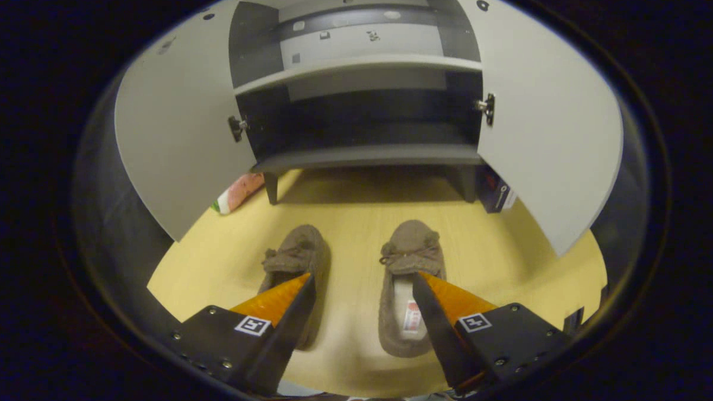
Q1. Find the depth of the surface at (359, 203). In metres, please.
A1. 0.42 metres

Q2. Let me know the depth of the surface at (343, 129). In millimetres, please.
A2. 522 millimetres

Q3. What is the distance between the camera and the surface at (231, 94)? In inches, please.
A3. 10 inches

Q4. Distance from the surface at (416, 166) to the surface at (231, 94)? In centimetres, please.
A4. 51 centimetres

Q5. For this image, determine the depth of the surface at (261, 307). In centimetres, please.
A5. 9 centimetres

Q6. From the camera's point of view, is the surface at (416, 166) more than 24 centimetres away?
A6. yep

